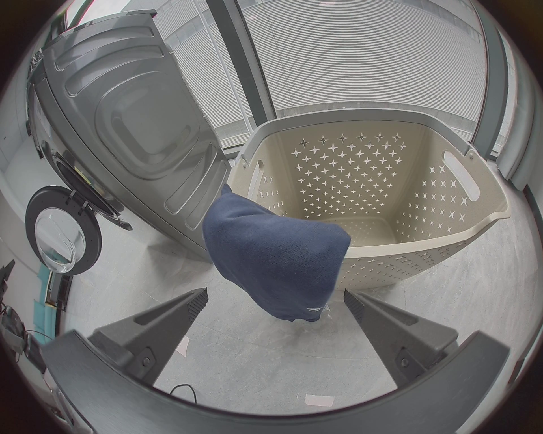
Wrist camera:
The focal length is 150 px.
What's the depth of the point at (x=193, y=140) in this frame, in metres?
Estimated at 0.392 metres.
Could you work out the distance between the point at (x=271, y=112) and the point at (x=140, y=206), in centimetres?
roughly 76.6 centimetres
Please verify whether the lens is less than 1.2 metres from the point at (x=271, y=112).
Yep.
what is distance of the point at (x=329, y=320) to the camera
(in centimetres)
Approximately 32.1 centimetres.
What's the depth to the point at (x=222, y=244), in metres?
I'd say 0.124 metres.
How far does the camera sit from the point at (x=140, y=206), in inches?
I'd estimate 10.1 inches.
